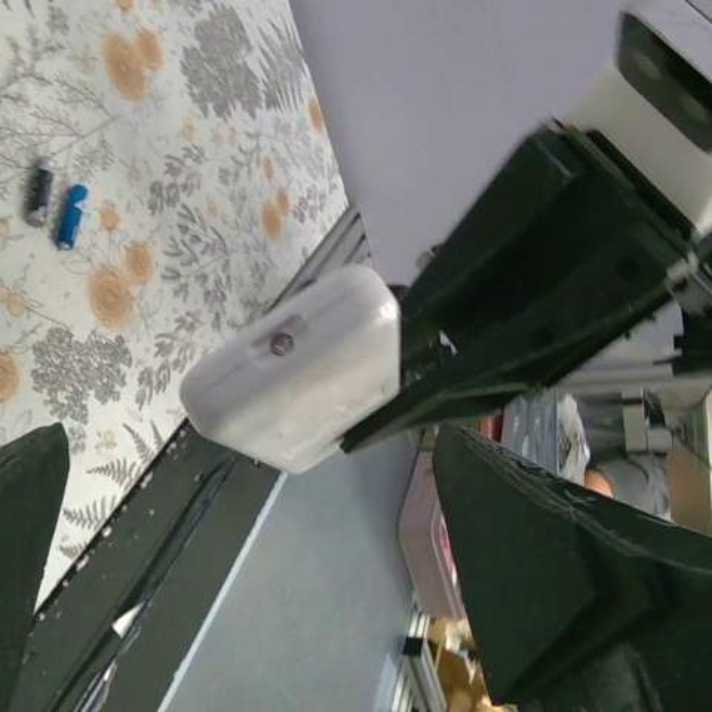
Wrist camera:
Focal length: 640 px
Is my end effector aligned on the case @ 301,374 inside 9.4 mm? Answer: no
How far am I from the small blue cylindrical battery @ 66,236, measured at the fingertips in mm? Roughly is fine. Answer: That's about 271 mm.
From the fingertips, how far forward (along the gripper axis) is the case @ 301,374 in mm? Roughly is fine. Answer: The case @ 301,374: 7 mm.
